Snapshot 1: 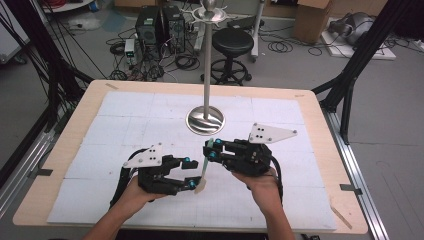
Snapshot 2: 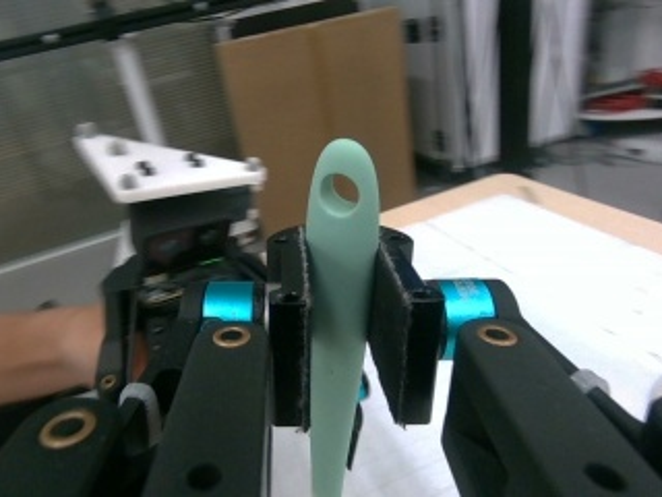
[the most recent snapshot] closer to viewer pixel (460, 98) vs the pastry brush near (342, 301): The pastry brush near (342, 301).
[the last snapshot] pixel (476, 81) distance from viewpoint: 6.6 feet.
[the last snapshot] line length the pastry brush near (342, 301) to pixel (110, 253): 8.3 feet.
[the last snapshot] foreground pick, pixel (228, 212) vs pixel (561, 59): Pixel (228, 212).
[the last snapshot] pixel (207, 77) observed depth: 7.6 feet.
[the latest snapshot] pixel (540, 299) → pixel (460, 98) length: 5.9 feet.
